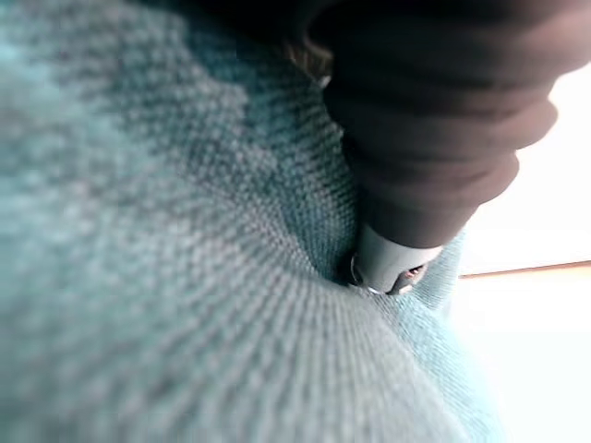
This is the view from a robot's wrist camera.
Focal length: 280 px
### Judge whether the surface at (313, 226) lies more than 4 cm away from the camera.
1. No 2. Yes
2

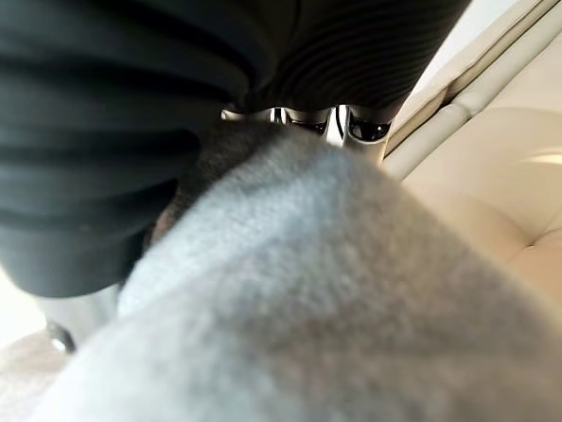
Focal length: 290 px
### Judge whether the surface at (274, 169) lies more than 3 cm away from the camera.
1. Yes 2. No
1

